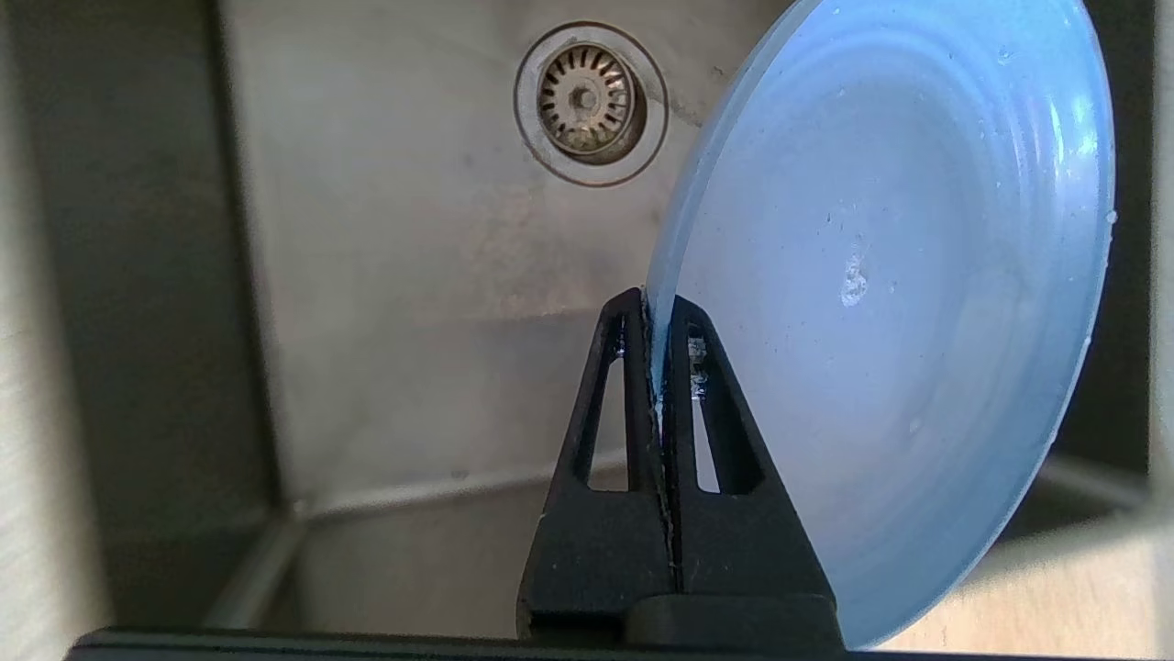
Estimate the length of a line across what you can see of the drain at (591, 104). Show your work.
Actual size ≈ 12.5 cm
Edges: (515, 104), (667, 104)
Size in pixels = 667 - 515 = 152 px
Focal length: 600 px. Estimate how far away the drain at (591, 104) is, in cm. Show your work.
Depth = focal length · actual size / size in pixels = 600 · 12.5 / 152 = 49.3 cm
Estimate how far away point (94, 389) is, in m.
0.196
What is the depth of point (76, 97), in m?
0.204
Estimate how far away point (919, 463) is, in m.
0.211
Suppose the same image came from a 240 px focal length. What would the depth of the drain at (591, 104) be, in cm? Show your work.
Depth = focal length · actual size / size in pixels = 240 · 12.5 / 152 = 19.7 cm
